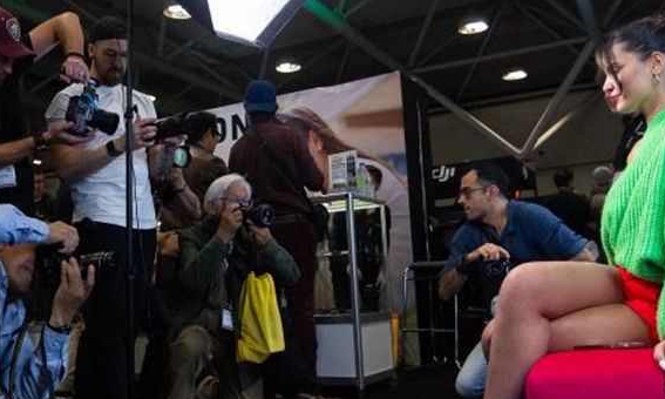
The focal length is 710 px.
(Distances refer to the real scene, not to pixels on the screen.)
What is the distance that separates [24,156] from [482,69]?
973cm

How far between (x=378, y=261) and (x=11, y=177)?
12.3 ft

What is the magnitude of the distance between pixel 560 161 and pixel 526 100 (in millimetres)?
1218

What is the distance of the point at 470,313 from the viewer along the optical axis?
3597 mm

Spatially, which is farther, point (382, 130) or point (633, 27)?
point (382, 130)

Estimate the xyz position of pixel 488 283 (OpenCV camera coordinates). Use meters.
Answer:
(0.79, 0.42, 3.48)

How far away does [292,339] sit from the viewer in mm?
3672

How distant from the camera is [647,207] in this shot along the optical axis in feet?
5.00

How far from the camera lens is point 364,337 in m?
4.24

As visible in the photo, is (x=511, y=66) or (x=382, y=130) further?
(x=511, y=66)

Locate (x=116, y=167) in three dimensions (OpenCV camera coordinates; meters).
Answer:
(-0.74, -0.10, 2.56)

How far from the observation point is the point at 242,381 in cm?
332

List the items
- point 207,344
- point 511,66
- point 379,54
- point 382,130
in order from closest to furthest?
point 207,344, point 382,130, point 379,54, point 511,66

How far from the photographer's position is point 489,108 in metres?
12.4

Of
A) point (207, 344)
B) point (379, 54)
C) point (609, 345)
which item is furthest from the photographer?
point (379, 54)

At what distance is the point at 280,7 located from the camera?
2.95m

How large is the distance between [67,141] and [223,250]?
996mm

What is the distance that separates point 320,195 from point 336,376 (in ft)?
3.98

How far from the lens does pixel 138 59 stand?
8.52 metres

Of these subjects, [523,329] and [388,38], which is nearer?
[523,329]

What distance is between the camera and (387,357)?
14.7 feet

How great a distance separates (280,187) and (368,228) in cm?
194

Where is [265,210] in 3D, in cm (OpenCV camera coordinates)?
(-29, 6, 322)
